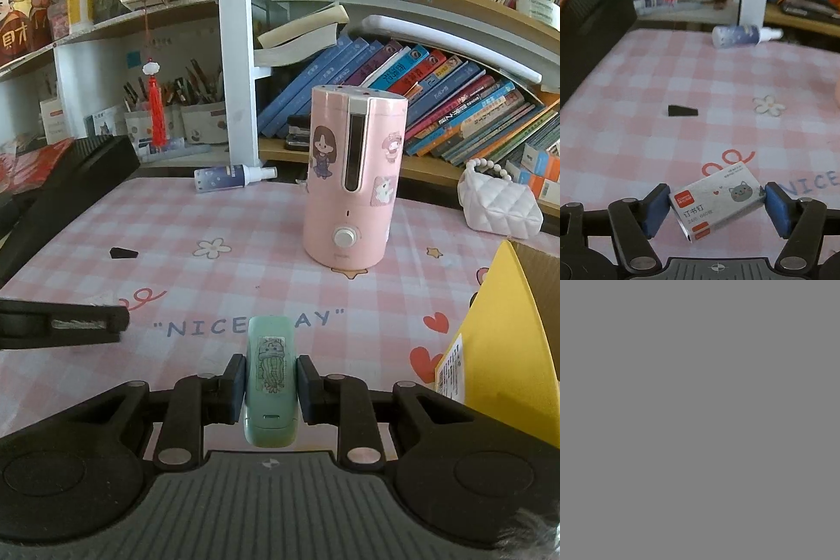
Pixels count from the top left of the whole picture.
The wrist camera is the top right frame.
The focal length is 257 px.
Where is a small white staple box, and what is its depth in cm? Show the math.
Position in the image: (716, 203)
Edge pixels: (677, 219), (758, 181)
Size in the image = sqrt((758 - 677)^2 + (219 - 181)^2) = 89 px
Physical size ≈ 5.0 cm
Depth = focal length * physical size / size in the image = 257 * 5.0 / 89 = 14.4 cm
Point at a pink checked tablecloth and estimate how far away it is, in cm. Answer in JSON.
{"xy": [752, 81], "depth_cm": 32.6}
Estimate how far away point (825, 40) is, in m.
0.449
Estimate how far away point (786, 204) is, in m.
0.106
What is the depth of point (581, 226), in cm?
7.3
